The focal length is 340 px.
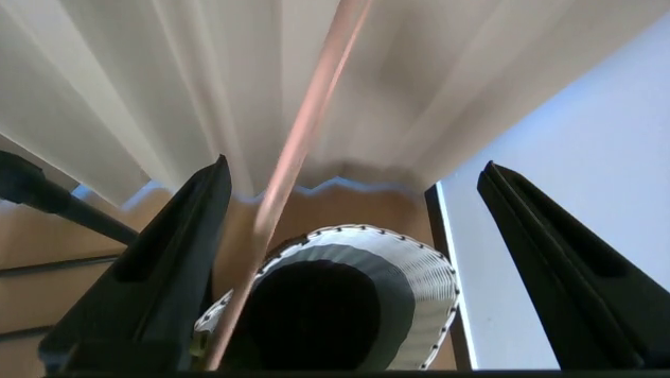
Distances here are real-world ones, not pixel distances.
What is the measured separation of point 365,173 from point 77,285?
2.735 ft

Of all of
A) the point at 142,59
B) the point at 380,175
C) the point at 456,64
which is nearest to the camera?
the point at 142,59

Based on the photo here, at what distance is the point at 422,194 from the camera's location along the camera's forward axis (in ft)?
3.743

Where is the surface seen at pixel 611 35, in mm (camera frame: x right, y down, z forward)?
(411, -228, 511)

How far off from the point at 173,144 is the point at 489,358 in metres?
0.950

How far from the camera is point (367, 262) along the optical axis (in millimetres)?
848

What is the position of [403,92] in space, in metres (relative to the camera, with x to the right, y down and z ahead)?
(0.126, -0.175, 0.632)

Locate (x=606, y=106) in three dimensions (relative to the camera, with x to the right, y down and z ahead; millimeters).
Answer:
(450, -136, 568)

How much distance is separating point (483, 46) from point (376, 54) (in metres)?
0.169

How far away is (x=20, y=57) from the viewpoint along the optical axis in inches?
18.22

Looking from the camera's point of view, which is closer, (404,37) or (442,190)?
(404,37)

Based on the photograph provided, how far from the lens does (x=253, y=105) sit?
0.583 m

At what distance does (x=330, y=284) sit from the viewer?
34.36 inches

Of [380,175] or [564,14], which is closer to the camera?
[564,14]

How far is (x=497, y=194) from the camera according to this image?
0.182 m

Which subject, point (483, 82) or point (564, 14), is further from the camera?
point (483, 82)

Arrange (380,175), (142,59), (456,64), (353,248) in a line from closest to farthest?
(142,59) < (456,64) < (353,248) < (380,175)

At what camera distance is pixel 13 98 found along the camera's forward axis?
508 millimetres

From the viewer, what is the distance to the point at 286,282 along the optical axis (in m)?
0.857

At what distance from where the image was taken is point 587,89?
1.949ft

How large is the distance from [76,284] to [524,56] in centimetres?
115.6

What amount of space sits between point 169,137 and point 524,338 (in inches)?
35.23

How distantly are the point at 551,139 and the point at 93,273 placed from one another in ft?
3.785
